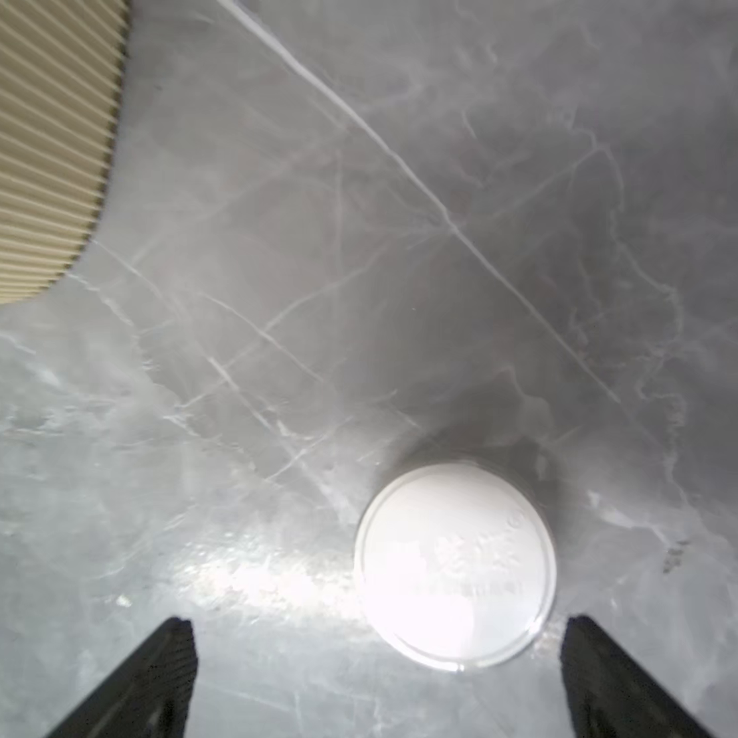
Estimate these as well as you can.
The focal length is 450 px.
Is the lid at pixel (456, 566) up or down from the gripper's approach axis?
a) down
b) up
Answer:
a
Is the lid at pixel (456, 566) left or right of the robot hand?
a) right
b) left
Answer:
a
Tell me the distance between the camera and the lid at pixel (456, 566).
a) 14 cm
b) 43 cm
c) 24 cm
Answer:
a
